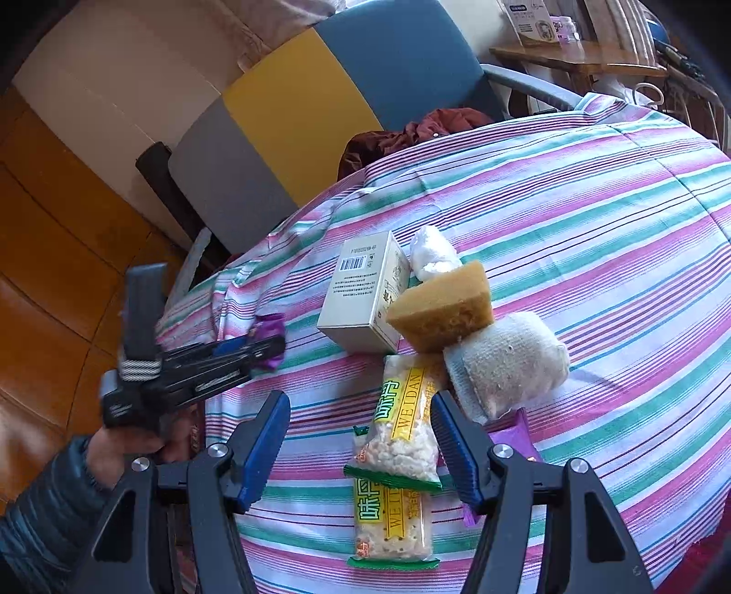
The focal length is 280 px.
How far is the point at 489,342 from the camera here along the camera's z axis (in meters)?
0.15

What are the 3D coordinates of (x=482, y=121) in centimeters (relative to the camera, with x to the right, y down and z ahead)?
(29.9, -48.0, 51.0)

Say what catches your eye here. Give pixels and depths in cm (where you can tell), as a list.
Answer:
- white wad (431, 252): 22.6 cm
- white box (360, 293): 22.0 cm
- purple packet (270, 327)
- yellow sponge (443, 306): 17.1 cm
- rolled grey sock (507, 360): 14.5 cm

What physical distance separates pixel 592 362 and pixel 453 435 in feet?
0.47

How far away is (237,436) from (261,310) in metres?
0.30

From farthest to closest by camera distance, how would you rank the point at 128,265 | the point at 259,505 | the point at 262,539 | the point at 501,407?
the point at 128,265 → the point at 259,505 → the point at 262,539 → the point at 501,407

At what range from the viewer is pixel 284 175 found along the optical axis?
0.82 meters

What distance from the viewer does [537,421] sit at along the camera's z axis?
15.0cm

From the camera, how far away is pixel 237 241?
1020 mm

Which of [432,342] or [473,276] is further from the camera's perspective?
[432,342]

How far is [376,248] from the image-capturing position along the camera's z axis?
0.782 ft

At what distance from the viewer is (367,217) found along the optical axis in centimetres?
34.5

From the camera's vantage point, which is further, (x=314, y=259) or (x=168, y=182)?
(x=168, y=182)

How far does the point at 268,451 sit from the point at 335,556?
152mm

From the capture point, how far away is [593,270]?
0.565 feet

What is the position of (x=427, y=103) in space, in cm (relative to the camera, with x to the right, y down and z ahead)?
(20.0, -63.1, 62.3)

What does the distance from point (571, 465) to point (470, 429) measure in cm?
4.0

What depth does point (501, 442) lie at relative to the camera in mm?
134
